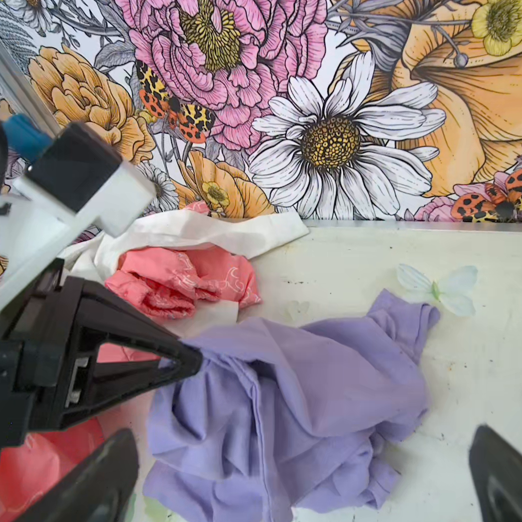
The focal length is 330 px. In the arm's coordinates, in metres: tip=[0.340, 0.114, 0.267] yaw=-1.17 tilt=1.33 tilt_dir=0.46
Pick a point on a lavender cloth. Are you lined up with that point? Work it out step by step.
Lavender cloth: at (300, 392)
Where the gripper would land if lowered straight down: below the picture
Gap right in the picture ≈ -0.032 m
Gap up in the picture ≈ 0.085 m
Picture right, in the arm's axes = (cos(yaw), sin(yaw)) = (cos(-1.17), sin(-1.17)) = (0.390, -0.921)
Picture up, in the arm's axes = (-sin(yaw), cos(yaw)) = (0.921, 0.390)
Move = gap right · picture right + gap up · picture up = -0.032 · (0.390, -0.921) + 0.085 · (0.921, 0.390) = (0.066, 0.063) m
New position = tip + move = (0.340, 0.114) + (0.066, 0.063) = (0.406, 0.177) m
Distance to move = √(0.066² + 0.063²) = 0.091 m
Lined up (within 0.02 m)? 0.091 ≥ 0.02, so no
